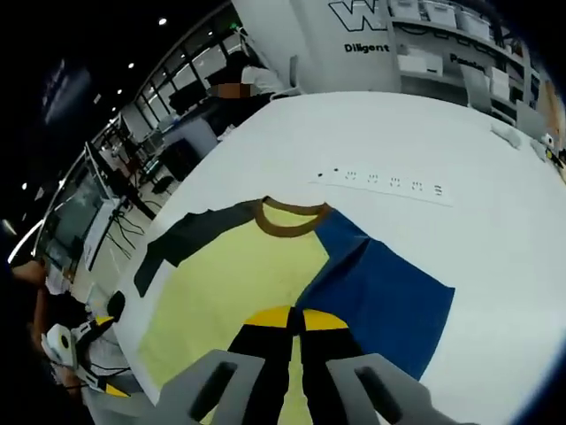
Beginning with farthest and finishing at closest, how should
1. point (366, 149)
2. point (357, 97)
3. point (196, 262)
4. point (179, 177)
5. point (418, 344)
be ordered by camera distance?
point (179, 177) > point (357, 97) > point (366, 149) > point (196, 262) > point (418, 344)

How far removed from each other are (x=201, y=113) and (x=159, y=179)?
196.8 centimetres

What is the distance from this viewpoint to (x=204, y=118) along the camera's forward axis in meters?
1.581

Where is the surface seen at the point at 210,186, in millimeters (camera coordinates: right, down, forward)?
(-224, -96, 467)

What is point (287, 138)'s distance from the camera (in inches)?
19.58

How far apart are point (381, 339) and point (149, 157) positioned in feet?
15.580

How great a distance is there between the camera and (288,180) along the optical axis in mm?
378

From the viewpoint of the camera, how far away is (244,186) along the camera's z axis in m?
0.412

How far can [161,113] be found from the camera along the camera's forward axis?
370.9cm

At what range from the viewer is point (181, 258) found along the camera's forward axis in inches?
13.11

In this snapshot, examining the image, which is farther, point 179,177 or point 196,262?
point 179,177

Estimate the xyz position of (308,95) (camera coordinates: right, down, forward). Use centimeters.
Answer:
(7.1, -60.6, 74.5)

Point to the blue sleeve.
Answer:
(381,293)

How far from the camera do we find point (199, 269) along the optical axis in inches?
11.91

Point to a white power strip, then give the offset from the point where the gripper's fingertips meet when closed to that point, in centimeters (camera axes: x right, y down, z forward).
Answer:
(381, 183), offset (14.5, -12.3, 17.3)

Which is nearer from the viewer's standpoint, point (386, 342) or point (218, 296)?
point (386, 342)

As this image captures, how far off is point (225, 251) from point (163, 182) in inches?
117.66

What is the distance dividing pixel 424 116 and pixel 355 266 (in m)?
0.542

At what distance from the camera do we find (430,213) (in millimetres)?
237
